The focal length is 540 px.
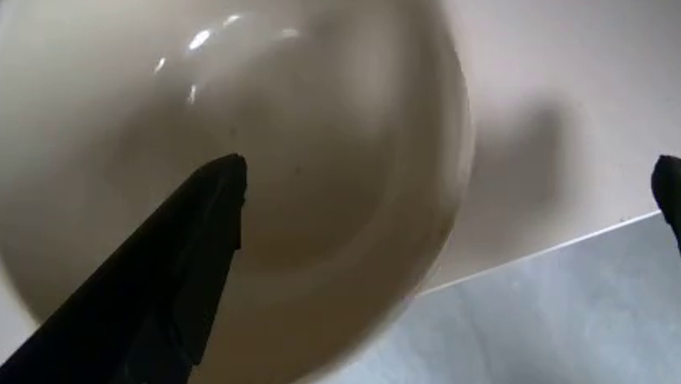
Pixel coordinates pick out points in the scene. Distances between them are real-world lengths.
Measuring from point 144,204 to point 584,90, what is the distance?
0.152m

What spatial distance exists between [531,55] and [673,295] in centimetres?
41.4

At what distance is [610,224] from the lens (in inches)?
6.74

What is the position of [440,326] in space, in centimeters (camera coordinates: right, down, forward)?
(11.0, 14.7, 58.2)

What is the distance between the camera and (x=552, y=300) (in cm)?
53.0

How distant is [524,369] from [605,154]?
431 mm

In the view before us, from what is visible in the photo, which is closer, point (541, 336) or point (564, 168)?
point (564, 168)

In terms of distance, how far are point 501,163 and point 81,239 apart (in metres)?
0.139

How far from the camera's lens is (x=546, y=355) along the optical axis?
532mm

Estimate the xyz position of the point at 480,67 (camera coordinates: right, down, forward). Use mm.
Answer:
(52, -46, 193)

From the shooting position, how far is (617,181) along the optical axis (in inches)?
6.74

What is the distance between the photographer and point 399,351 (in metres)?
0.601

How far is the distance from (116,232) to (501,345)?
18.29 inches

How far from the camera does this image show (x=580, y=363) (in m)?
0.518

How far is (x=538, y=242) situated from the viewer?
181 millimetres

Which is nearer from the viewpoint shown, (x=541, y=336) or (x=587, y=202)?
(x=587, y=202)

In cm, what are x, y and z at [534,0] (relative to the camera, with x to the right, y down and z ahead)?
(7.0, -6.9, 18.6)

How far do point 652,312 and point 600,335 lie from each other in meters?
0.054

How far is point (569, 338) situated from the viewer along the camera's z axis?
0.522 meters

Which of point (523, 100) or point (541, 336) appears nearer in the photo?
point (523, 100)

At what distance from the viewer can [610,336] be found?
505 mm
